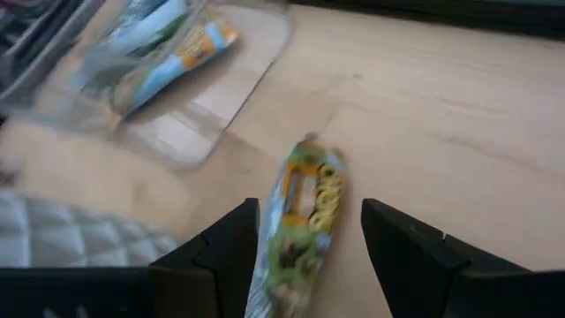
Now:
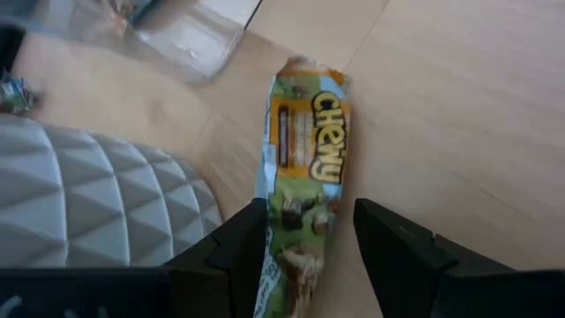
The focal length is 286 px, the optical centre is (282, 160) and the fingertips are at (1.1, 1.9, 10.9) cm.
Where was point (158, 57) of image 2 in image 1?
[147, 148]
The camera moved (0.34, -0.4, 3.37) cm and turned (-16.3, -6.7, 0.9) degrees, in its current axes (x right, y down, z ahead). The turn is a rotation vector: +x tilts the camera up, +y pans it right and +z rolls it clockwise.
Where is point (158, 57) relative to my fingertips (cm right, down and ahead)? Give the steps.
Same point in image 1: (147, 148)
Lens distortion: small
Without the rotation = (147, 148) rotated by (16.3, 6.7, -0.9) degrees = (179, 68)
Shift in x = 179 - 158 = 21 px
Pixels from centre = 179 - 282 = -103 px
Depth = (focal length * move right - pixels from centre * move ahead) / shift = (286 * 0.34 - (-103) * 3.37) / 21 = (97.24 - (-347.11)) / 21 = 444.35 / 21 = 21.2 cm
Right of the camera: about -9.3 cm
Down from the camera: about -7.6 cm
From the fingertips = (right, down, depth) - fingertips = (-9.3, -7.6, 21.2) - (1.1, 1.9, 10.9) = (-10.4, -9.5, 10.3) cm
Is that point where the fingertips would close? no
